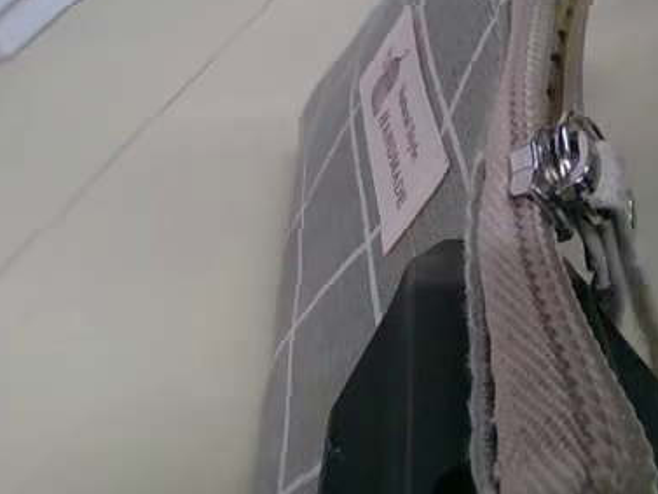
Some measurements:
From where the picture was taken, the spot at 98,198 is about 29cm away.
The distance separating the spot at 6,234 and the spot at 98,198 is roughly 4cm.
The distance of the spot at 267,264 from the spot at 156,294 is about 4cm.
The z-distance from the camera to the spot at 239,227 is 23cm.
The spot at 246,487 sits 16cm from the camera.
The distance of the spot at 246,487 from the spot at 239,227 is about 10cm.
